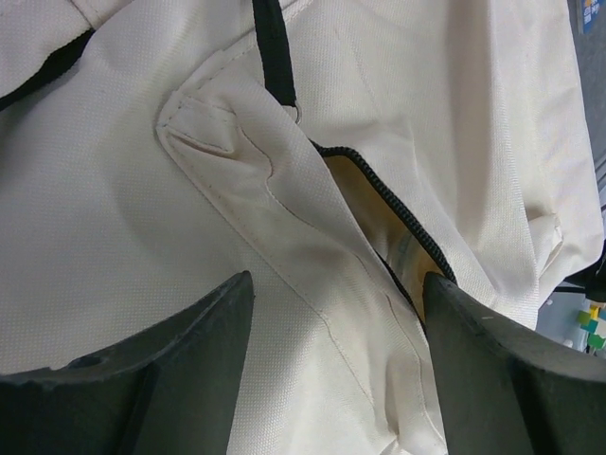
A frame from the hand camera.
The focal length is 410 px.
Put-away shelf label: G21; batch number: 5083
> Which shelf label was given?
G21
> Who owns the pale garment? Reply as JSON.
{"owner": null, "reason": "can't tell from the photo"}
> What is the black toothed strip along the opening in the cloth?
A zipper
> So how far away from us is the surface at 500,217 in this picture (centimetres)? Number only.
15.8
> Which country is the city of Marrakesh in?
Marrakesh is in Morocco.
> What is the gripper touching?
It seems to be touching the pale fabric beside the opening.
